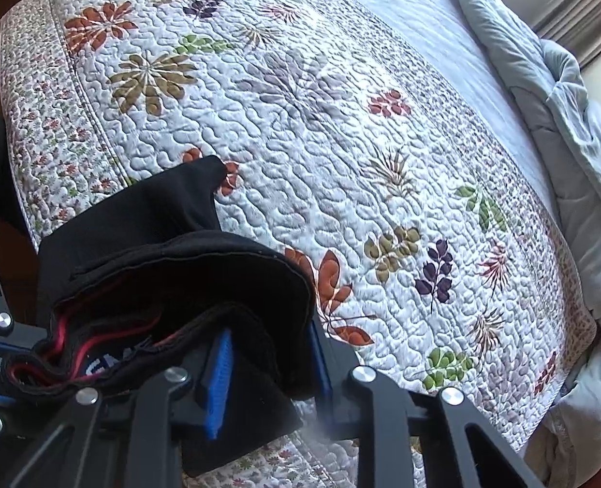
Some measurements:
Operator: Find a bed. Give the pixel, then the depth in centimeters.
Robot: column 316, row 99, 40.6 cm
Operator: Between pixel column 315, row 355 and pixel column 106, row 401, which is nearer the lens? Answer in a sentence.
Robot: Pixel column 106, row 401 is in front.
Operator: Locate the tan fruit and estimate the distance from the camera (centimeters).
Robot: I'd need a view that shows the tan fruit, and this one doesn't.
